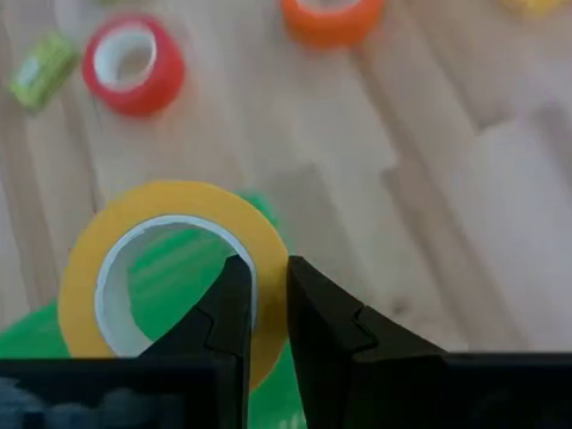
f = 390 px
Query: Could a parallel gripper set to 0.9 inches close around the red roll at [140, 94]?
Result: No
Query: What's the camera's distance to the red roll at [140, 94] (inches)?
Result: 9.3 inches
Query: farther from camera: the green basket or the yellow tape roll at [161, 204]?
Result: The green basket
